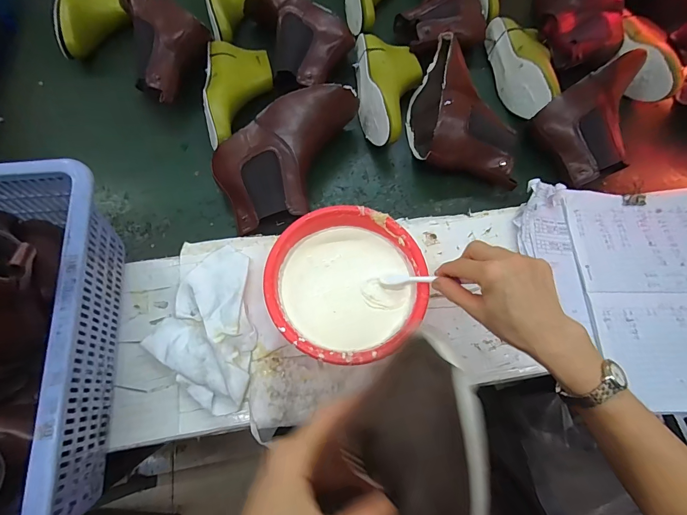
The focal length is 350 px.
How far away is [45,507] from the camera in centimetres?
26.4

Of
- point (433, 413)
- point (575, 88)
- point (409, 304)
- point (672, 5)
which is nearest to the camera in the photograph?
point (433, 413)

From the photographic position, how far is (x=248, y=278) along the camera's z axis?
1.545ft

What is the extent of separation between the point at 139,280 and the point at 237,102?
0.324m

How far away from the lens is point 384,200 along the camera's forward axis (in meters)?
0.578

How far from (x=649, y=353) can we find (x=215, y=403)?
56.8 centimetres

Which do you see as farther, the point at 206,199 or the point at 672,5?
the point at 672,5

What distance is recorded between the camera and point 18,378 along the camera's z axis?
32.4 centimetres

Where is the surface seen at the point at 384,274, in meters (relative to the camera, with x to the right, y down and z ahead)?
(0.053, 0.022, 0.444)

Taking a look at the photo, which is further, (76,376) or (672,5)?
(672,5)

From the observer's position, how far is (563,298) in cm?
49.4

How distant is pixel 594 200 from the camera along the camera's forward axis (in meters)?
0.548

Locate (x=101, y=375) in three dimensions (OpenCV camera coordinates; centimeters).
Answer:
(-26.9, 13.1, 38.9)

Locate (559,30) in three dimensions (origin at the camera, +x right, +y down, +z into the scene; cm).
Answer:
(40.9, -43.0, 66.1)

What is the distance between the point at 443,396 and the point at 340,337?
0.164 meters

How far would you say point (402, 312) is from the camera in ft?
1.402

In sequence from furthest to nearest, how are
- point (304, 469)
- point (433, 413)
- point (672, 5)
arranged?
point (672, 5) → point (433, 413) → point (304, 469)

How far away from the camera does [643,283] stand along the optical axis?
49.9cm

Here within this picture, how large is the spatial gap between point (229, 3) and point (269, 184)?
17.20 inches

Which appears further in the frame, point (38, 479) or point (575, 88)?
point (575, 88)

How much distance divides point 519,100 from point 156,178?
0.664m

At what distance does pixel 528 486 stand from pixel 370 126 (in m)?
0.570

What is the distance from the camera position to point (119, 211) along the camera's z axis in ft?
1.845
